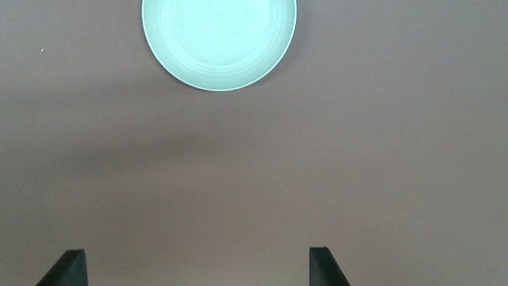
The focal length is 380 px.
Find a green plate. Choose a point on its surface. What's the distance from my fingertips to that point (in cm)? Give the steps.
Where the fingertips would meet: pixel (198, 255), depth ≈ 16.4 cm
Green plate: pixel (219, 11), depth ≈ 56.4 cm
Forward = object depth − fingertip depth = 56.4 − 16.4 = 40.0 cm
Right of the fingertips ≈ 0.5 cm
Down from the fingertips ≈ -21.7 cm
Distance = √(forward² + right² + down²) = √(40.0² + 0.5² + (-21.7)²) = 45.5 cm
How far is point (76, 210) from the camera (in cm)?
65.8
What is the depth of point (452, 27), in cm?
55.9
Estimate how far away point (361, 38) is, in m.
0.57
